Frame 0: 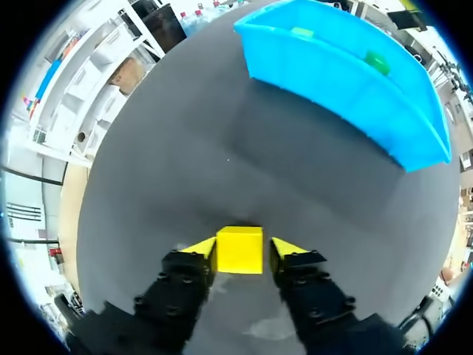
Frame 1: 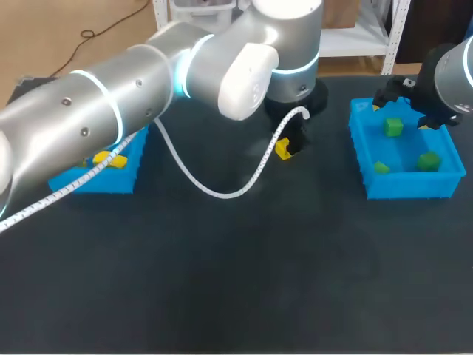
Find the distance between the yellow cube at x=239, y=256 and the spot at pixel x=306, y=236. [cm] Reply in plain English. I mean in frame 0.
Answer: About 6 cm.
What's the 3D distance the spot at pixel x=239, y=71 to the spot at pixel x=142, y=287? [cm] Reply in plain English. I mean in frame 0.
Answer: About 30 cm.
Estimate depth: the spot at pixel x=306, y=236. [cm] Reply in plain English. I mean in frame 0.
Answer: 12 cm from the camera.
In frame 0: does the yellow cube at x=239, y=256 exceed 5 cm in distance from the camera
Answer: Yes
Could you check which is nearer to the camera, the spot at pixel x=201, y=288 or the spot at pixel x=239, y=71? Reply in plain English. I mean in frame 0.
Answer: It's the spot at pixel x=201, y=288.
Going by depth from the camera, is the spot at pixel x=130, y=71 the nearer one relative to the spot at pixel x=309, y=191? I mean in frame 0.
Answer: No
